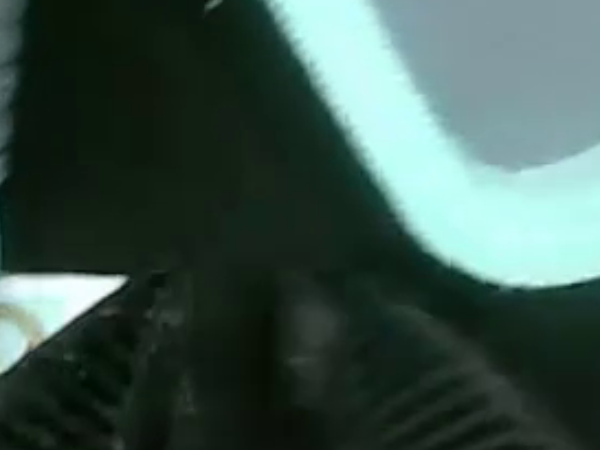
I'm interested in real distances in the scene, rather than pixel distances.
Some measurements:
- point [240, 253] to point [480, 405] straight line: 2.1 inches.
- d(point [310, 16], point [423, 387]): 1.7 inches.
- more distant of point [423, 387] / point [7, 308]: Point [7, 308].
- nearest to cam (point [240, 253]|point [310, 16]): Point [310, 16].
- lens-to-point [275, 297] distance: 5.7 inches.
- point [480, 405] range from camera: 4.1 inches.
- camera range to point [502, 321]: 6.0 inches.
